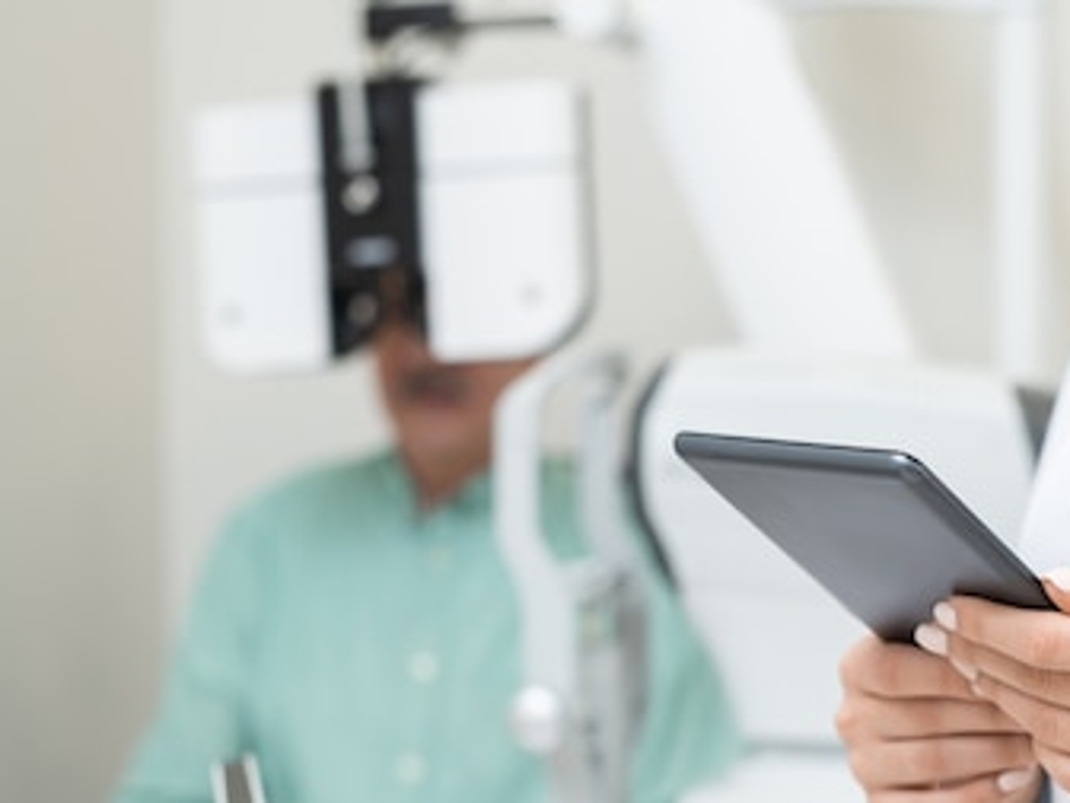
[request] Of the digital tablet @ (864, 527) and the seated man, which one is farther from the camera?
[reply] The seated man
